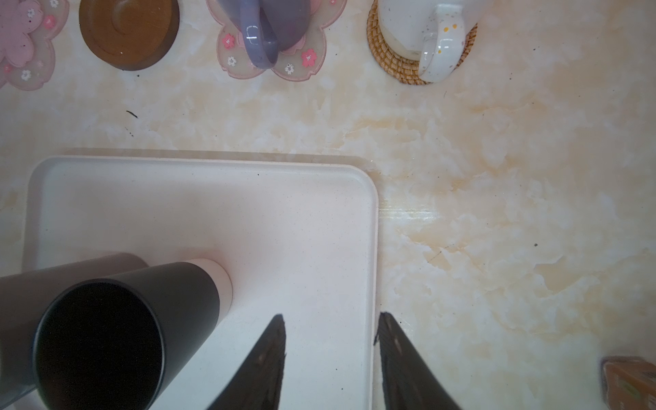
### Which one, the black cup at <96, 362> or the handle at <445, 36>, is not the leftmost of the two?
The handle.

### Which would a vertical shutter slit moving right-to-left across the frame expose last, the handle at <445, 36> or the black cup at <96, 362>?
The black cup.

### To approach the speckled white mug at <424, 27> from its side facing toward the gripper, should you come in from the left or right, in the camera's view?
Left.

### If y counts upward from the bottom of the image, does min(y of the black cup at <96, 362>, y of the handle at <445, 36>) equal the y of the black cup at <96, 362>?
Yes.

